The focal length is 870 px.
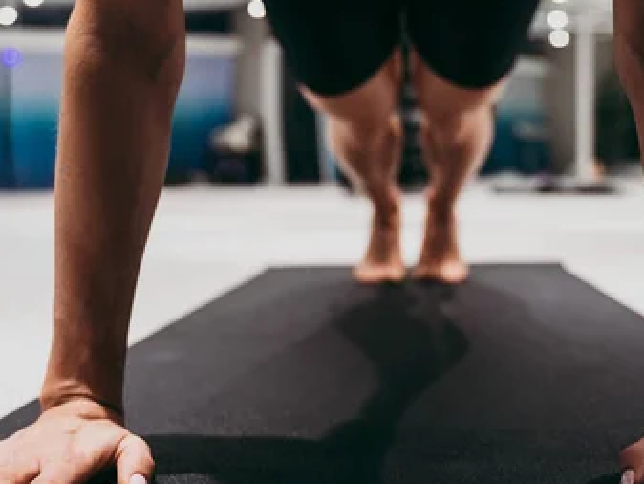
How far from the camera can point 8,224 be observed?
207 inches

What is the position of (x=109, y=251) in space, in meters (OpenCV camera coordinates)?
(-0.22, 0.01, 0.89)

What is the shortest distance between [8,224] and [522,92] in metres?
10.9

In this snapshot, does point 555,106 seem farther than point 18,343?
Yes

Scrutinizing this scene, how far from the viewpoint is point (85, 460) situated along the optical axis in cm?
83

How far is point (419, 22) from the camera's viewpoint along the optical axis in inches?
69.0

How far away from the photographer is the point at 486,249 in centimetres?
353

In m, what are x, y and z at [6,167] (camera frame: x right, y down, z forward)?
(-4.71, -1.11, 13.10)

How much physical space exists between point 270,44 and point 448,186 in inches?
441

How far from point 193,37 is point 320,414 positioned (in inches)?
505

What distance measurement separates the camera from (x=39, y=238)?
4285 millimetres

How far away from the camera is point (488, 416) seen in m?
1.11

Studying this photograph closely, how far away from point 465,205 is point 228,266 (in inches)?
149

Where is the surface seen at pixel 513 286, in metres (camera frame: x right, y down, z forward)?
(0.49, 0.11, 2.25)

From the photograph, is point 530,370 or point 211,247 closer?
point 530,370

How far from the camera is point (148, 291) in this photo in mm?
2495

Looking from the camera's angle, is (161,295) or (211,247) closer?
(161,295)

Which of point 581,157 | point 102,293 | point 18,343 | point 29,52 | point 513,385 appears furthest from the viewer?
point 29,52

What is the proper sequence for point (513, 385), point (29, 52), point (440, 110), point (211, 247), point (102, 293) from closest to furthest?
point (102, 293) < point (513, 385) < point (440, 110) < point (211, 247) < point (29, 52)

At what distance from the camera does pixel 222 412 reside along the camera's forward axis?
3.84 feet

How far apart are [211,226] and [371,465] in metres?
4.12

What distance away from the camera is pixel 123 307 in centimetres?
91

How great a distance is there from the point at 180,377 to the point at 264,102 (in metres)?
12.2
